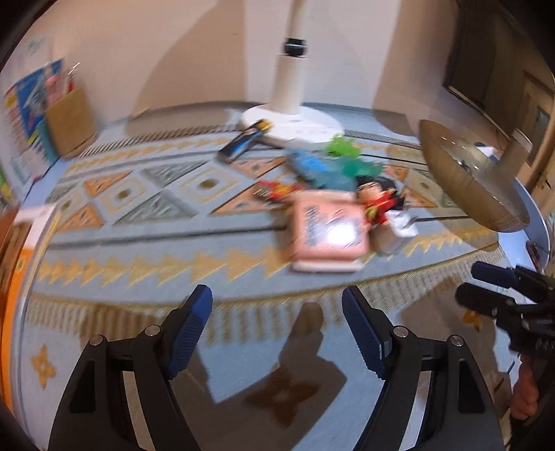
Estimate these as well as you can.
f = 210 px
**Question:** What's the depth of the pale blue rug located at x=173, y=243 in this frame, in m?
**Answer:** 0.158 metres

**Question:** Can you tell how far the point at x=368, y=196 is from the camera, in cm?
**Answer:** 17.2 centimetres

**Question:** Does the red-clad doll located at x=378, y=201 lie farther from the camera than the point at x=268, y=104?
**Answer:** no

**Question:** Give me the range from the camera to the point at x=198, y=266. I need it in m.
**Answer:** 0.147 metres

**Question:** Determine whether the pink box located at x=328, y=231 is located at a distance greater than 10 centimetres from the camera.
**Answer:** yes

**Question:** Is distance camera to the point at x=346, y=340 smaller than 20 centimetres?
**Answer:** yes

